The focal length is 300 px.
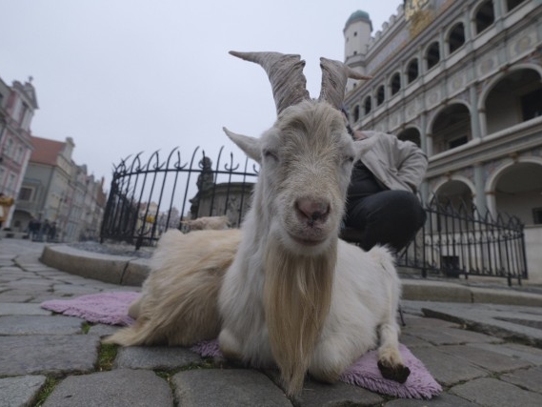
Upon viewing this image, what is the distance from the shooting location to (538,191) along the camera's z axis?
1757cm

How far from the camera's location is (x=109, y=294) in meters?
2.98

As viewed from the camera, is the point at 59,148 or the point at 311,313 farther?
the point at 59,148

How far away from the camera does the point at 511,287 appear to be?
8128 millimetres

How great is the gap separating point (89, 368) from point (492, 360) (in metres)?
2.34

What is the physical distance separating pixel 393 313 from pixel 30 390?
2.15 meters

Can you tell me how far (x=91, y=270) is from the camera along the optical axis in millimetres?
4402

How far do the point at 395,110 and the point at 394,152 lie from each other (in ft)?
75.5

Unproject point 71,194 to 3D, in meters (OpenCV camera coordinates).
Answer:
(-35.30, -1.54, 53.45)

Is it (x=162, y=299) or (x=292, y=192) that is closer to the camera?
(x=292, y=192)

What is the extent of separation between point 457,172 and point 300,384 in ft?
64.7

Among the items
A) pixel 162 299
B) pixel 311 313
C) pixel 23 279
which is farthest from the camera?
pixel 23 279

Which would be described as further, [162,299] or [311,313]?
[162,299]

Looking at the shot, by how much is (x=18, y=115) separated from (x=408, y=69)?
42.0 meters

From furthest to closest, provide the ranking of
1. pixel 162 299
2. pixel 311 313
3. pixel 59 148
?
pixel 59 148 > pixel 162 299 > pixel 311 313

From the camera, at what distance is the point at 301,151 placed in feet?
5.00

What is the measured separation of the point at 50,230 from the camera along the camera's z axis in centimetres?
2928

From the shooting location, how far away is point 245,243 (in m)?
1.71

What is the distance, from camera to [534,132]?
46.1ft

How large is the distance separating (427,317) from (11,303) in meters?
4.08

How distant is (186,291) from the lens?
1.77 m

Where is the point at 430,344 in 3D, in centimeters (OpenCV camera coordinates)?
(116, 103, 222)

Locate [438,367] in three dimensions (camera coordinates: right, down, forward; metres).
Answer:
(0.96, 0.93, 1.73)
